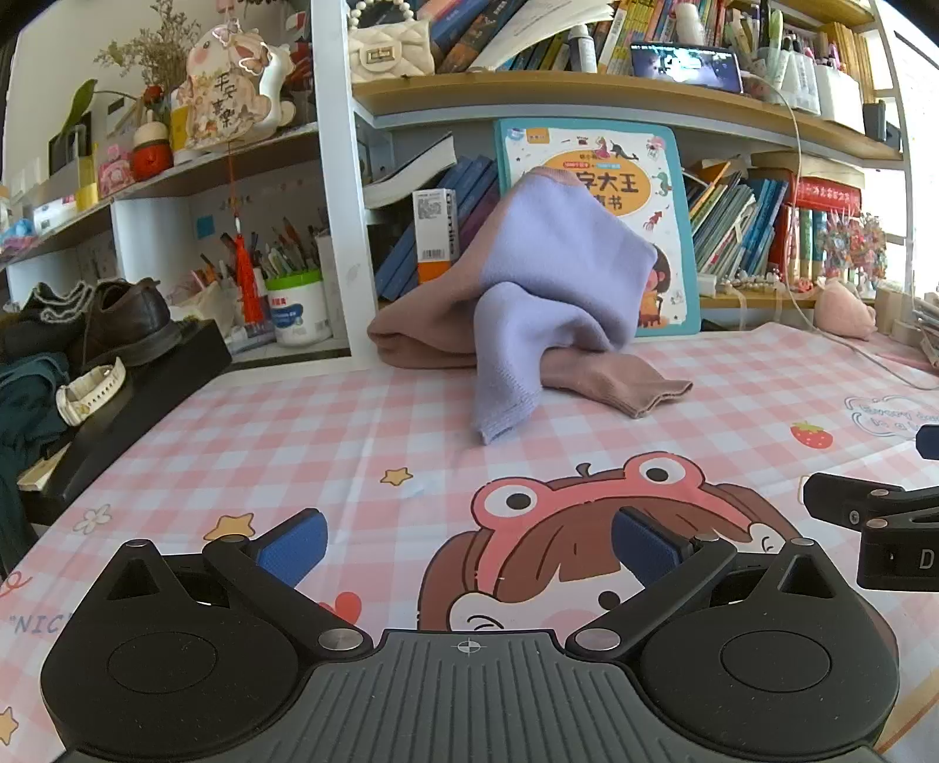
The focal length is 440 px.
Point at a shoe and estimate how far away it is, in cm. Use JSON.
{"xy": [128, 321], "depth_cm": 38.0}
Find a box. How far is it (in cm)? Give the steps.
Position in the image: (435, 205)
Endpoints: (414, 236), (457, 234)
Apparent size = sqrt((457 - 414)**2 + (236 - 234)**2) = 43 px
Actual size ~ 5.0 cm
Distance = focal length * actual size / apparent size = 440 * 5.0 / 43 = 51.2 cm
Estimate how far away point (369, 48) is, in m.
0.37
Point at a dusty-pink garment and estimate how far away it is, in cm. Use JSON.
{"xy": [549, 282], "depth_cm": 38.5}
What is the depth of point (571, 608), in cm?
16.4
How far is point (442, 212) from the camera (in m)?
0.47
